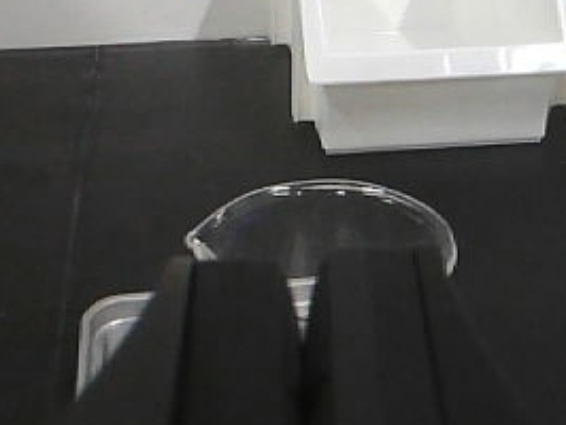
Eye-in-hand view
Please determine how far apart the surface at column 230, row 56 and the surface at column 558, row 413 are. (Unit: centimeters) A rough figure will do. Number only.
40
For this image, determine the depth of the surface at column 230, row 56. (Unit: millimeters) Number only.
731
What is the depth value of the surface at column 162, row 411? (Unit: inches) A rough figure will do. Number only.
3
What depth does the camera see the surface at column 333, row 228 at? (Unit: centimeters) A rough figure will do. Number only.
41
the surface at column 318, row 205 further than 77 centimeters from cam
No
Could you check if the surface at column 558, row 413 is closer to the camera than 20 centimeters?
No
